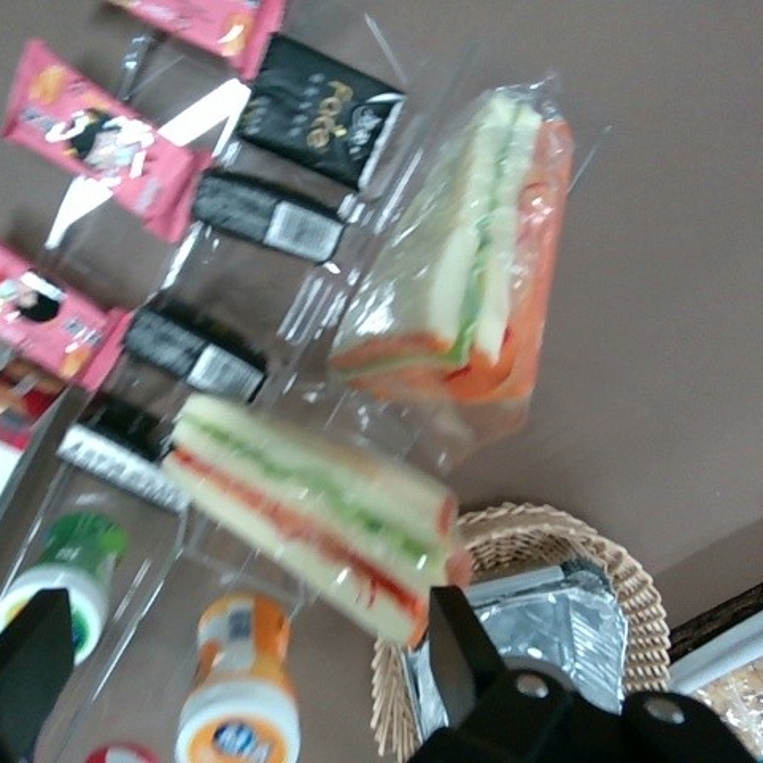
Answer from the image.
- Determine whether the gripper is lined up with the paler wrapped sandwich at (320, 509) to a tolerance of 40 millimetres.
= Yes.
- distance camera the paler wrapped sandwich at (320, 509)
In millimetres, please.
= 253
